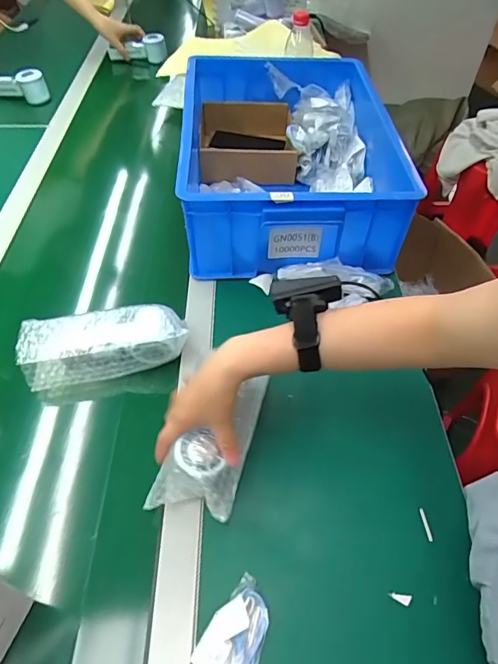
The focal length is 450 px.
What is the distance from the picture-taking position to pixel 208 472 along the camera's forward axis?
473 mm

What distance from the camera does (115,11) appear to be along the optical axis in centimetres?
146.6

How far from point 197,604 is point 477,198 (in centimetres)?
134.8

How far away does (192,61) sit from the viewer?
841 mm

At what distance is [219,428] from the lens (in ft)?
1.538

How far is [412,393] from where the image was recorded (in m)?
0.553

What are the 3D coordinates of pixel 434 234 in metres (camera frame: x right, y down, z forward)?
(0.547, -0.286, 1.289)

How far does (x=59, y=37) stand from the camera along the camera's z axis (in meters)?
1.166

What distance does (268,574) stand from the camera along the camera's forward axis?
1.619ft

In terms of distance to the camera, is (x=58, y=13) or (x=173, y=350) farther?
(x=58, y=13)

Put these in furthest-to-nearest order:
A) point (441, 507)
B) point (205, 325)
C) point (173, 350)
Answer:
1. point (205, 325)
2. point (173, 350)
3. point (441, 507)

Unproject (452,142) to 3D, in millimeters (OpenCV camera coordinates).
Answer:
(610, -568, 1290)

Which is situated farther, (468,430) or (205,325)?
(468,430)

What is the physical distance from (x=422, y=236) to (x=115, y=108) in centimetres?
98.6

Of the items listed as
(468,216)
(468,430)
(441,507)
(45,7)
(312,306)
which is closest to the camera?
(312,306)

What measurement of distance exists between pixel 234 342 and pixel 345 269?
0.987 feet

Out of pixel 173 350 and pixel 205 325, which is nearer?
pixel 173 350

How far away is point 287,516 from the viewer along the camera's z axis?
522 millimetres

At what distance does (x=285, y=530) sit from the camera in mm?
516

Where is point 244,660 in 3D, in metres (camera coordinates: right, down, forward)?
(-0.003, 0.294, 0.426)

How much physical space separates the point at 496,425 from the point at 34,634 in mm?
831

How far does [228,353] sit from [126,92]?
1.148 m

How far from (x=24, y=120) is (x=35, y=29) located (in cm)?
31.0
